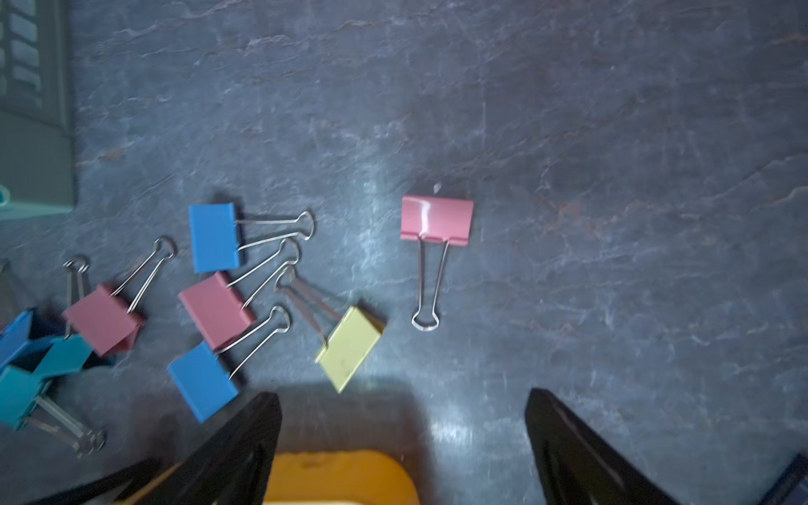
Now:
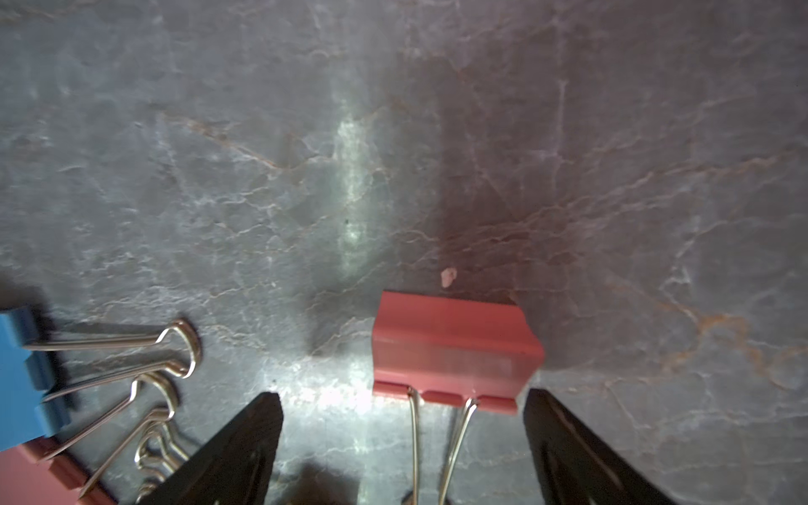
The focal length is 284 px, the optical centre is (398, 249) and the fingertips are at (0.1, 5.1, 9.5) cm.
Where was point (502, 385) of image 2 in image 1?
[462, 231]
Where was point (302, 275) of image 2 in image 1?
[368, 188]
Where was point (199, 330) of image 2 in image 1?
[316, 217]
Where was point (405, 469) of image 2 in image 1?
[415, 293]
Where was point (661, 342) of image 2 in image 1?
[540, 218]
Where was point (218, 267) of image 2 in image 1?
[329, 185]
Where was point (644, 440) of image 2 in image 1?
[538, 272]
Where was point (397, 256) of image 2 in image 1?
[413, 178]
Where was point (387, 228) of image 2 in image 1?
[409, 165]
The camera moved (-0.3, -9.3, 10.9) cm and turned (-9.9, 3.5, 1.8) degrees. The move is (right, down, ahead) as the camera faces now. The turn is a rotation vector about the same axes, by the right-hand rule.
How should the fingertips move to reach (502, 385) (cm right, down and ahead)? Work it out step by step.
Same point in image 1: (462, 231)
Lens distortion: small
Without the rotation = (462, 231) rotated by (9.9, -3.5, -1.8) degrees = (444, 179)
Shift in y = 179 - 385 = -206 px
Pixels from centre = 179 - 249 = -70 px
Depth = (focal length · move down - pixels from centre · move ahead) / shift = (284 · (-9.3) - (-70) · 10.9) / (-206) = (-2641.2 - (-763)) / (-206) = -1878.2 / (-206) = 9.1 cm
Right of the camera ≈ 3.3 cm
Down from the camera ≈ 4.1 cm
Offset = (right, down, depth) - fingertips = (3.3, 4.1, 9.1) - (0.1, 5.1, 9.5) = (3.2, -1.0, -0.4) cm
Would the fingertips close on that exact spot? maybe
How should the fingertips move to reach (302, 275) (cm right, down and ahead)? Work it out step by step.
Same point in image 1: (368, 188)
Lens distortion: small
Without the rotation = (368, 188) rotated by (9.9, -3.5, -1.8) degrees = (345, 135)
Shift in y = 135 - 275 = -140 px
Pixels from centre = 135 - 249 = -114 px
Depth = (focal length · move down - pixels from centre · move ahead) / shift = (284 · (-9.3) - (-114) · 10.9) / (-140) = (-2641.2 - (-1242.6)) / (-140) = -1398.6 / (-140) = 10.0 cm
Right of the camera = (x - centre x) · depth / focal length = (302 - 398) · 10.0 / 284 = -3.4 cm
Down from the camera = (y - centre y) · depth / focal length = (275 - 249) · 10.0 / 284 = 0.9 cm
Offset = (right, down, depth) - fingertips = (-3.4, 0.9, 10.0) - (0.1, 5.1, 9.5) = (-3.5, -4.2, 0.5) cm
Would the fingertips close on that exact spot? no
